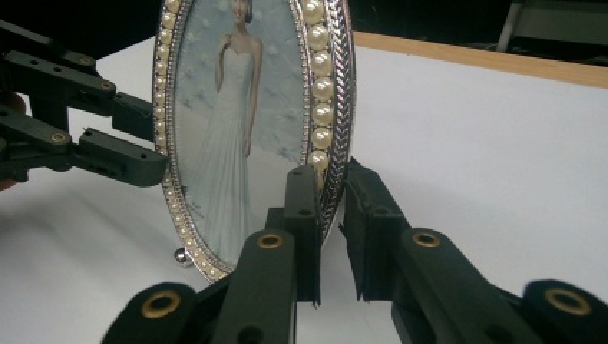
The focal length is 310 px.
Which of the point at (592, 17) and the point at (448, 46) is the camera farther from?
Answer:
point at (592, 17)
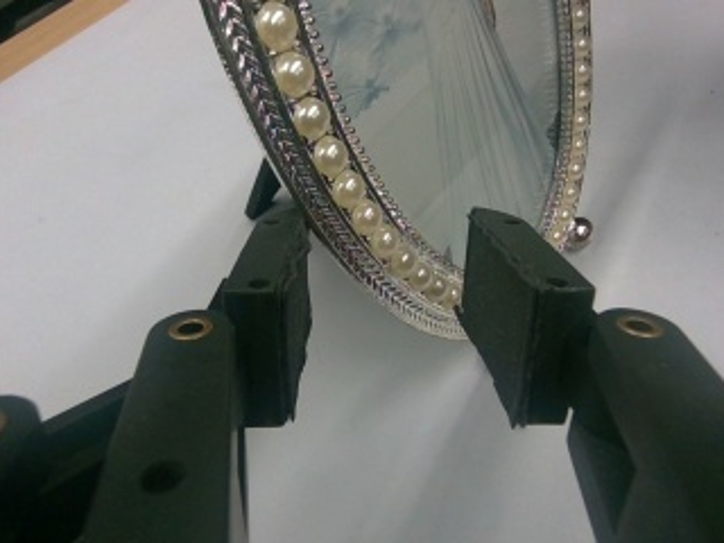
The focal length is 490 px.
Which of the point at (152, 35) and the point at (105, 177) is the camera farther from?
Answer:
point at (152, 35)
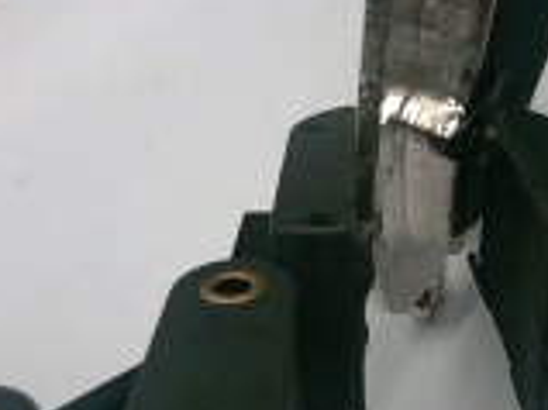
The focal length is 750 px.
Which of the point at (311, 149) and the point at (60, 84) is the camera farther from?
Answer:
point at (60, 84)
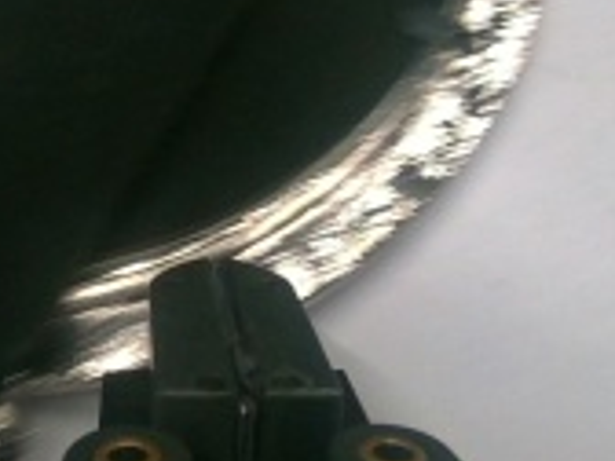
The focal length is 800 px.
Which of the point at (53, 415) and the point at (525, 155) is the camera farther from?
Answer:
point at (525, 155)
